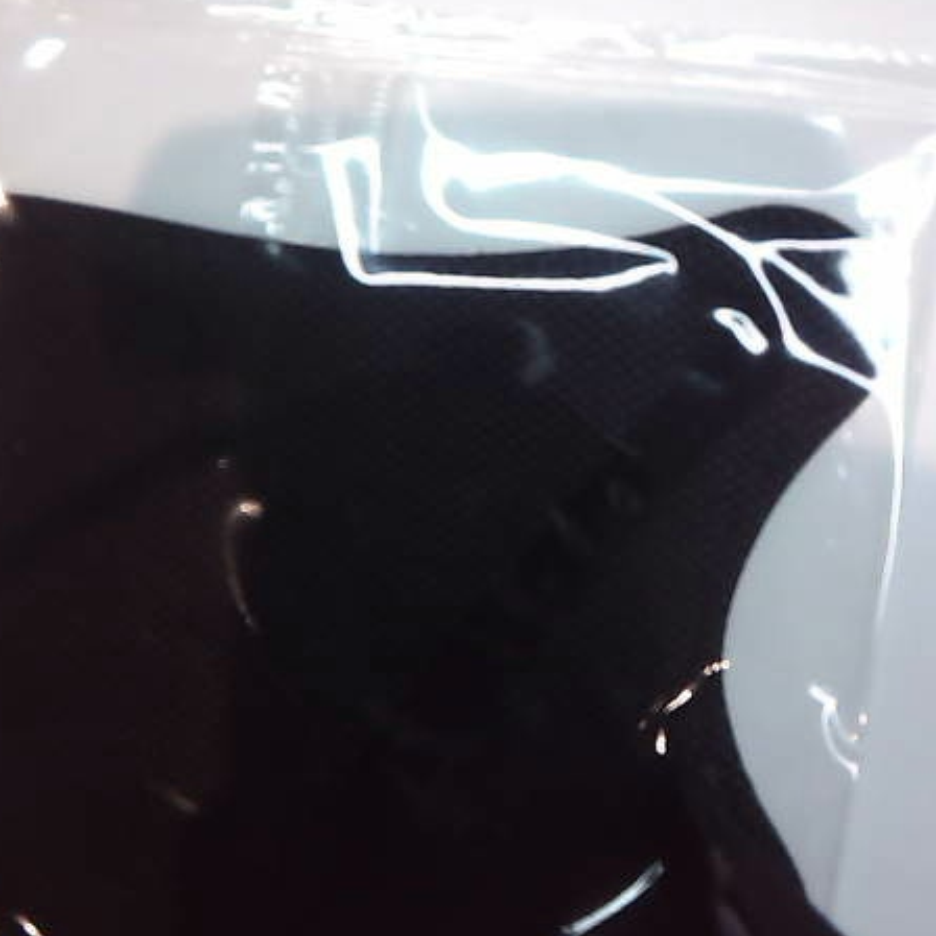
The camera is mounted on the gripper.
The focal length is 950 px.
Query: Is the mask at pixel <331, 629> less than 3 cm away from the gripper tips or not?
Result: Yes.
